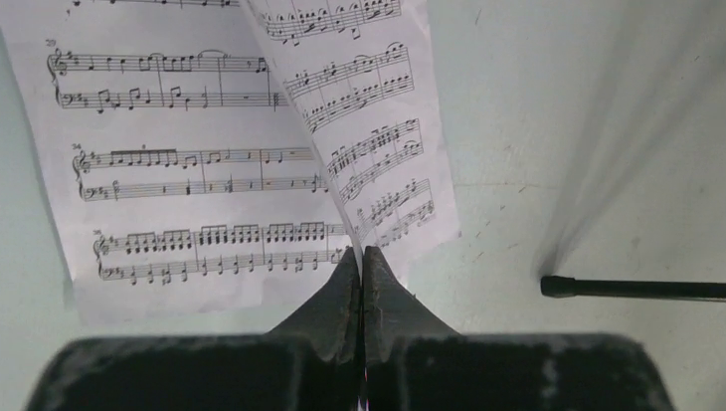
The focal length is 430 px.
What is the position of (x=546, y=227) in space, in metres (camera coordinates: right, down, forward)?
(0.145, 0.017, 0.334)

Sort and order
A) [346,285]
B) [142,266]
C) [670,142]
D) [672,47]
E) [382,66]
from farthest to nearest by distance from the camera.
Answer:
[670,142] → [672,47] → [142,266] → [382,66] → [346,285]

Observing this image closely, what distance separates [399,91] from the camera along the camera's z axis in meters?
0.25

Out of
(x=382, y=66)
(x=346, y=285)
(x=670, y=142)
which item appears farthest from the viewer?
(x=670, y=142)

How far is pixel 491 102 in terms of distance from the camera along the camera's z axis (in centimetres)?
27.7

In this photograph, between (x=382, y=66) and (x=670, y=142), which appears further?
(x=670, y=142)

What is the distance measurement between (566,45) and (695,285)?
0.18 meters

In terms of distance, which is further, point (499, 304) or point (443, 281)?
point (499, 304)

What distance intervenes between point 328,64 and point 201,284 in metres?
0.16

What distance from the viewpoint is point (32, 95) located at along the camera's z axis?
8.45 inches

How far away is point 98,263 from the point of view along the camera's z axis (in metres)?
0.26

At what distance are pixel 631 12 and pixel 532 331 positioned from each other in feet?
0.87

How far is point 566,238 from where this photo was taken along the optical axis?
0.34 m

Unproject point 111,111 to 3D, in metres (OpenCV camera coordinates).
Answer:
(-0.133, -0.050, 0.227)

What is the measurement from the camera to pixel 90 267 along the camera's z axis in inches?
10.22

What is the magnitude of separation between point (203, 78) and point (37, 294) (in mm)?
167

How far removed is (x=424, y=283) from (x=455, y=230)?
0.05 meters

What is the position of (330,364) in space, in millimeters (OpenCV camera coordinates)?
(-3, 17, 45)

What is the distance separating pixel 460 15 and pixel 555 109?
0.10m

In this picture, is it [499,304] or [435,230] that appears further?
[499,304]

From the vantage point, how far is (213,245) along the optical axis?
0.893ft

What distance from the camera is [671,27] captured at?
28.7 cm

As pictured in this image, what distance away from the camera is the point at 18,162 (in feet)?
0.74
